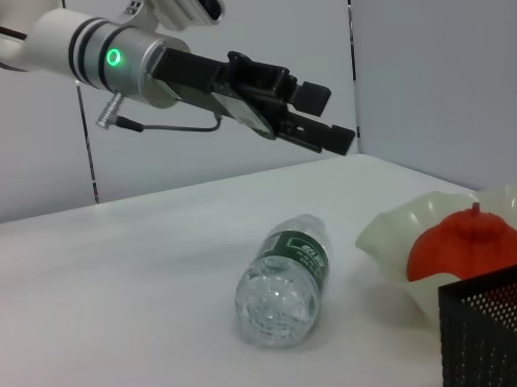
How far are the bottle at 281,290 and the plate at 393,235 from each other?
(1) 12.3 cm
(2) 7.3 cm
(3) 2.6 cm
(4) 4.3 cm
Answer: 1
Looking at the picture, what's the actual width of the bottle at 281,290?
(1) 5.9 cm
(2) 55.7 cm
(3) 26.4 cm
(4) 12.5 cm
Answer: 1
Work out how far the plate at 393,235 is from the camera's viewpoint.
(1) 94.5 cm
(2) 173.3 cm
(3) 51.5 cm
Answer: 3
